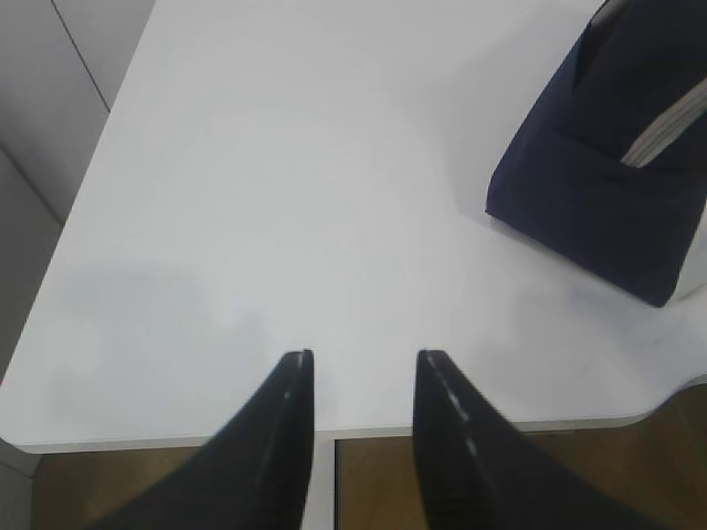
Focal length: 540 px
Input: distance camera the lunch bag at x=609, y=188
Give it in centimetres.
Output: 31.9cm
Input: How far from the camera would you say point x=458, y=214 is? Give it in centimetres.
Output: 42.1cm
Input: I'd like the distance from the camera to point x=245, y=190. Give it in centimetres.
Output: 45.0cm
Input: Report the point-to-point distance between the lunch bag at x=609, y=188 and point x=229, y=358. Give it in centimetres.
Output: 25.7cm
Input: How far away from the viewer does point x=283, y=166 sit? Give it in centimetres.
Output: 46.5cm
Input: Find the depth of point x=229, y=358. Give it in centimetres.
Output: 35.6cm
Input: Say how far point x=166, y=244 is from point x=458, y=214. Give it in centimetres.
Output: 22.6cm
